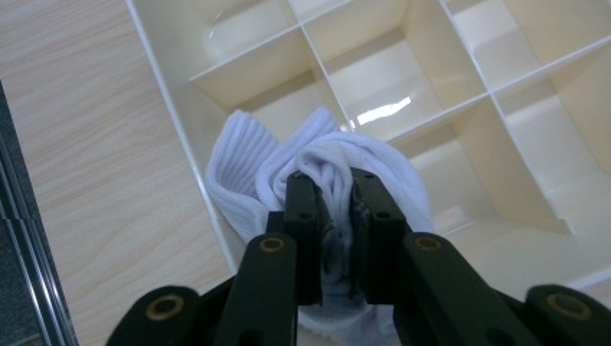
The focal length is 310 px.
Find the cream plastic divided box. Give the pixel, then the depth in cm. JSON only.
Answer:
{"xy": [461, 123], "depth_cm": 16.2}

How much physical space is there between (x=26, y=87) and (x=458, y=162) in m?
0.281

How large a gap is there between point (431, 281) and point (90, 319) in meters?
0.218

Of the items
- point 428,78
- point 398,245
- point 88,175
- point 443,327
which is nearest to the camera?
point 443,327

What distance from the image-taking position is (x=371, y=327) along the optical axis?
9.6 cm

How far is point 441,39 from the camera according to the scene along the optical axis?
146 millimetres

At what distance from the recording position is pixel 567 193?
0.167 meters

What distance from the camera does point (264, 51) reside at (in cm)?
14.9

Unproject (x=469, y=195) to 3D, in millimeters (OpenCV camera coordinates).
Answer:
(90, 12, 172)

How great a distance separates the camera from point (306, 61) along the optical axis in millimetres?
174

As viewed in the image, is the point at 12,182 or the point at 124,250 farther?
the point at 12,182

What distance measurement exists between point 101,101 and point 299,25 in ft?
0.475

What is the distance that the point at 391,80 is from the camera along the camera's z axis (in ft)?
0.594

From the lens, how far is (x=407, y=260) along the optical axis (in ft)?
0.227

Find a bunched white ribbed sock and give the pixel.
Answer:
[252,162]

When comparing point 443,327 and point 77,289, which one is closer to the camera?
point 443,327

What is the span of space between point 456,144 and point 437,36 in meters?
0.060

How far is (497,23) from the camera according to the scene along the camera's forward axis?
0.176m

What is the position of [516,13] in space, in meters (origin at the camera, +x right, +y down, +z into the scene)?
(0.117, -0.089, 0.172)
